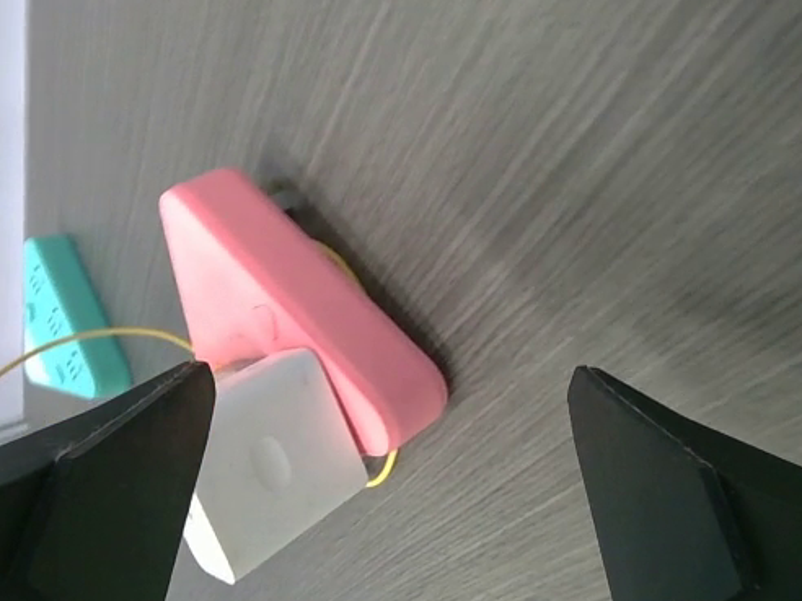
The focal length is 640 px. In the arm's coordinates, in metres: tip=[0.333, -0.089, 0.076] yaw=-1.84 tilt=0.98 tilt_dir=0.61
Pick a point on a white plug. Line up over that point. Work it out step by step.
White plug: pixel (269, 465)
Spot straight below the gripper: (552, 317)
Error right in the image ≈ -0.051 m
Error up in the image ≈ -0.046 m
Image right, in the arm's axes = (cos(yaw), sin(yaw)) = (cos(-1.84), sin(-1.84)) = (-0.266, -0.964)
Image up, in the arm's axes = (-sin(yaw), cos(yaw)) = (0.964, -0.266)
Move = error right * image right + error up * image up = -0.051 * (-0.266, -0.964) + (-0.046) * (0.964, -0.266) = (-0.031, 0.061) m
Goal = tip + move = (0.333, -0.089) + (-0.031, 0.061) = (0.302, -0.028) m
Distance to move = sqrt((-0.031)^2 + 0.061^2) = 0.068 m
Already lined up (within 0.02 m)? 0.068 >= 0.02, so no
